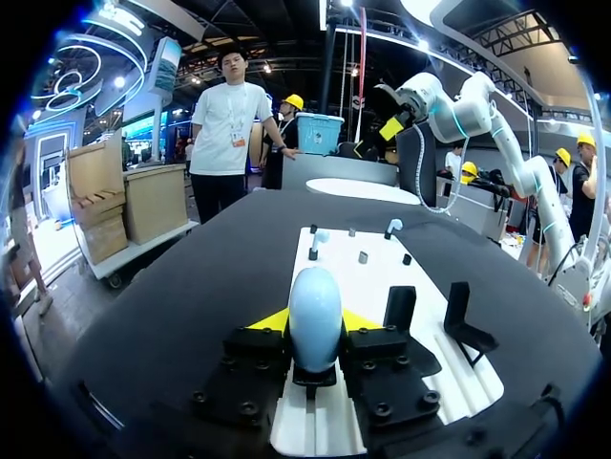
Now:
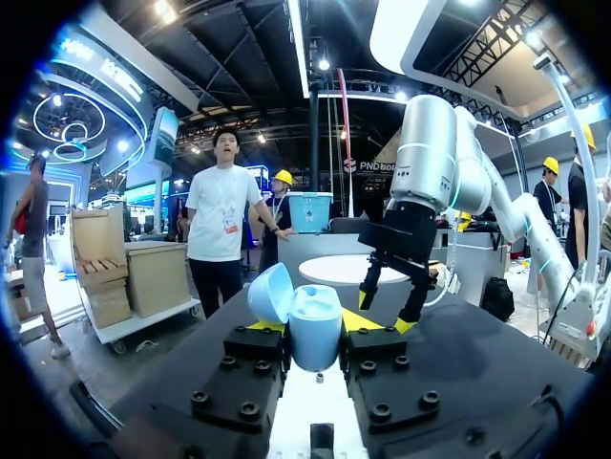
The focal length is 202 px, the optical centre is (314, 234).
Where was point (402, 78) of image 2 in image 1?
[428, 29]
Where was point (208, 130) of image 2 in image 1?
[210, 60]
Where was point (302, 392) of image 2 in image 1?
[348, 270]
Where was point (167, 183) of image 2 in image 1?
[165, 113]
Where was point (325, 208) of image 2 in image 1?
[334, 132]
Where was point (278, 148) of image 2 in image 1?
[284, 79]
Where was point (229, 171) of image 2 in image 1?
[239, 87]
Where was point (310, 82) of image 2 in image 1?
[329, 16]
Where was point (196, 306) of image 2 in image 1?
[193, 227]
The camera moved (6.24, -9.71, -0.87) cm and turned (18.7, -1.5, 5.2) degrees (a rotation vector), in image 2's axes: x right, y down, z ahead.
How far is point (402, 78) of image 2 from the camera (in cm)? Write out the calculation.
Same point in image 1: (428, 29)
Lens distortion: too large to triangulate
Depth: about 232.5 cm
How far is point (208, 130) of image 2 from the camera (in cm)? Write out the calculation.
Same point in image 1: (210, 60)
Lens distortion: too large to triangulate
Depth: about 506.5 cm
